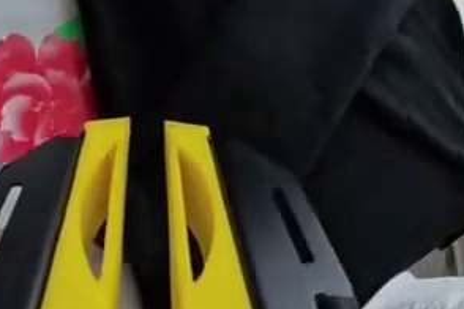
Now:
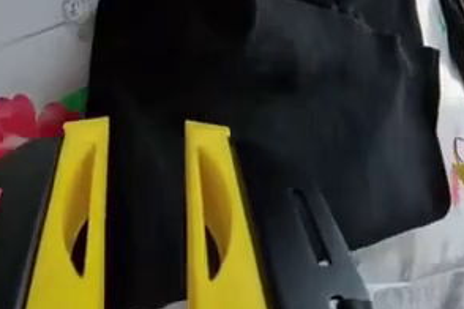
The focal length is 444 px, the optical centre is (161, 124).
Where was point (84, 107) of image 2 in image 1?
[81, 31]
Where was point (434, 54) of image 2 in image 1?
out of view
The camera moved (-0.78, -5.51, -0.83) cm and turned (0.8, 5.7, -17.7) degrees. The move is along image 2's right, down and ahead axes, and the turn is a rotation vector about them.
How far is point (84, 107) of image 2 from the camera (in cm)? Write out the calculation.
Match in image 1: (81, 31)
Lens distortion: small
Without the rotation = (81, 31) rotated by (-0.8, -5.7, 17.7) degrees = (67, 9)
Shift in y = 9 − 107 = -98 px
Pixels from centre = 9 − 124 = -115 px
Depth = (focal length × move down − pixels from centre × move ahead) ÷ shift = (444 × (-5.51) − (-115) × (-0.83)) ÷ (-98) = (-2446.44 − 95.45) ÷ (-98) = -2541.89 ÷ (-98) = 25.9 cm
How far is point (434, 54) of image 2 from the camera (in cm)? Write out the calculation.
Match in image 1: out of view, so can't triangulate
Depth by eye ≈ 52.2 cm
